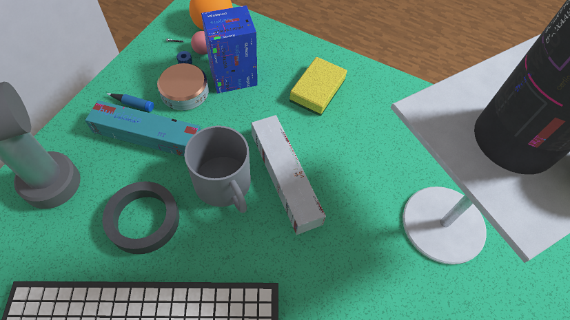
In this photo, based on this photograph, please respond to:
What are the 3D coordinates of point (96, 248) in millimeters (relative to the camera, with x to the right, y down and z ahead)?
(-273, 127, 590)

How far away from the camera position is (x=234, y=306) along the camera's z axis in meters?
0.54

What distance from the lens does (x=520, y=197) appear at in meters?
0.36

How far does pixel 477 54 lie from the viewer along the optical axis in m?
2.11

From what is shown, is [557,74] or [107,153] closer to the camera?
[557,74]

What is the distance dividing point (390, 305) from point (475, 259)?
0.15 m

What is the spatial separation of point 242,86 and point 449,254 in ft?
1.44

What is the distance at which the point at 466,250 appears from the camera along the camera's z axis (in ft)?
1.99

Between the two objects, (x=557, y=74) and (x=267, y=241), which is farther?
(x=267, y=241)

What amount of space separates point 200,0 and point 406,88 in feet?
1.36

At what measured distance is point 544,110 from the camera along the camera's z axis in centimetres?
30.8

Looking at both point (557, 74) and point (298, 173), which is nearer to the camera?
point (557, 74)

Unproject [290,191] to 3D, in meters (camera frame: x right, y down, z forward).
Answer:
(0.008, 0.047, 0.610)

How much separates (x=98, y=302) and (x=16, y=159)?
214 millimetres

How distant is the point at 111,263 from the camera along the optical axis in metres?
0.58

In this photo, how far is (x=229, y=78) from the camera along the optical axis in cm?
71.7

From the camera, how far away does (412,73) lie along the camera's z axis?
202.4 cm
